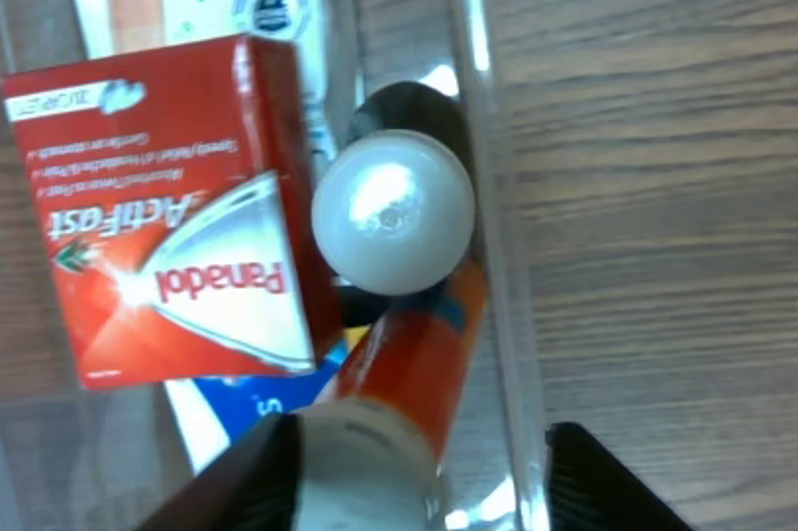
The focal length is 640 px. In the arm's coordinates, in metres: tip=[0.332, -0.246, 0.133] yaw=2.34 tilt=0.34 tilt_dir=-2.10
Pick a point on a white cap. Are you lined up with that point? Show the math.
White cap: at (395, 200)
Where the gripper would land: (416, 448)
Offset right in the image ≈ -0.006 m
Offset up in the image ≈ 0.035 m
Image right, in the arm's axes = (cos(yaw), sin(yaw)) = (cos(2.34), sin(2.34)) = (-0.696, 0.718)
Image up, in the arm's axes = (-sin(yaw), cos(yaw)) = (-0.718, -0.696)
Move = offset right * image right + offset up * image up = -0.006 * (-0.696, 0.718) + 0.035 * (-0.718, -0.696) = (-0.021, -0.029) m
Target = tip + move = (0.332, -0.246) + (-0.021, -0.029) = (0.311, -0.275) m
Distance to move = sqrt((-0.021)^2 + (-0.029)^2) = 0.036 m
Lined up (within 0.02 m)? 0.036 >= 0.02, so no
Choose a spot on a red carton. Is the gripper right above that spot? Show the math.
Red carton: at (159, 134)
Where the gripper would land: (416, 448)
Offset right in the image ≈ -0.071 m
Offset up in the image ≈ 0.047 m
Image right, in the arm's axes = (cos(yaw), sin(yaw)) = (cos(2.34), sin(2.34)) = (-0.696, 0.718)
Image up, in the arm's axes = (-sin(yaw), cos(yaw)) = (-0.718, -0.696)
Move = offset right * image right + offset up * image up = -0.071 * (-0.696, 0.718) + 0.047 * (-0.718, -0.696) = (0.016, -0.084) m
Target = tip + move = (0.332, -0.246) + (0.016, -0.084) = (0.348, -0.330) m
Distance to move = sqrt(0.016^2 + (-0.084)^2) = 0.086 m
Lined up (within 0.02 m)? 0.086 >= 0.02, so no
